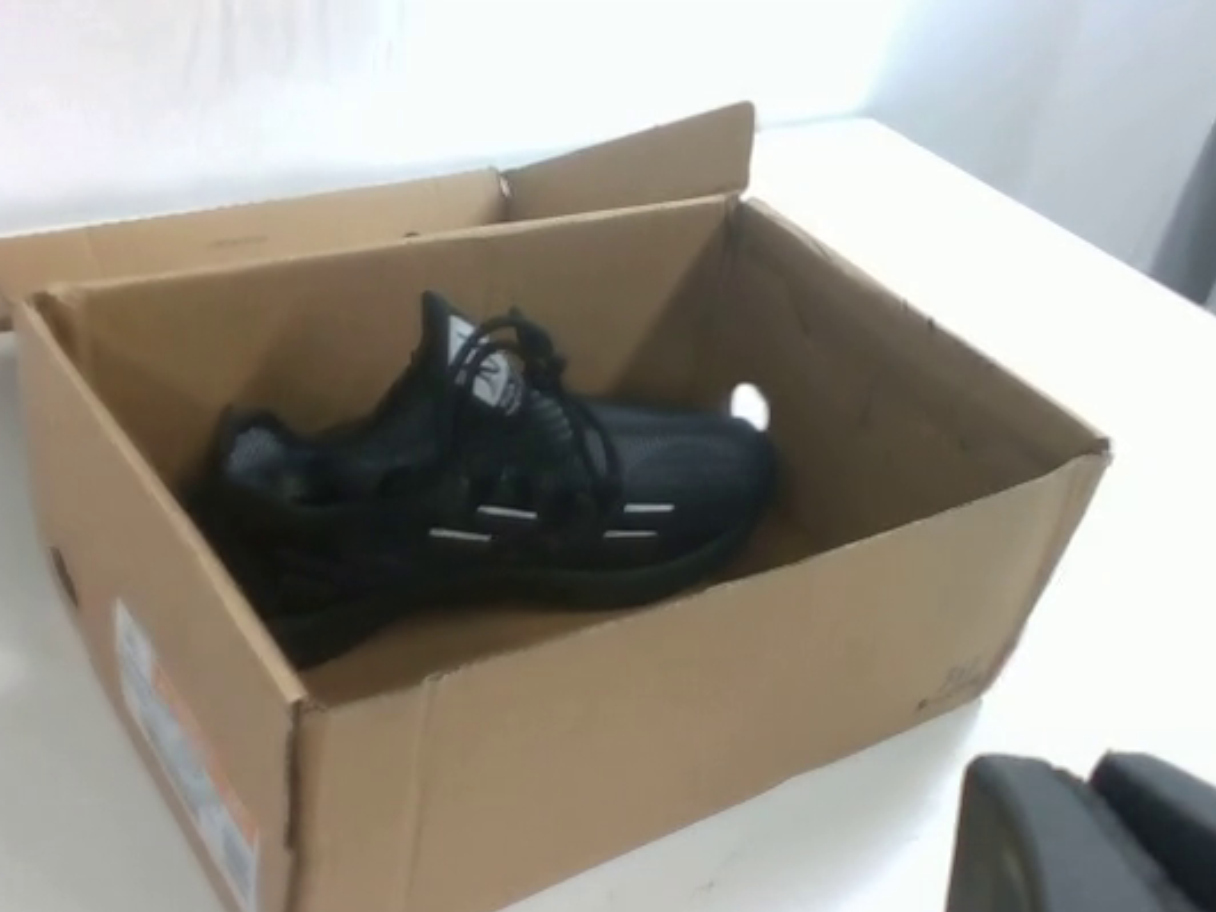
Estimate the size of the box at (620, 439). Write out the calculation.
Real size ≈ 34.0 cm
Endpoints: (96, 671), (911, 311)
Apparent size = sqrt((911 - 96)^2 + (671 - 311)^2) = 891 px
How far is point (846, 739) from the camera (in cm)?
52.0
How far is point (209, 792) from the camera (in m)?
0.420
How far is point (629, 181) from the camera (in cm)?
68.3
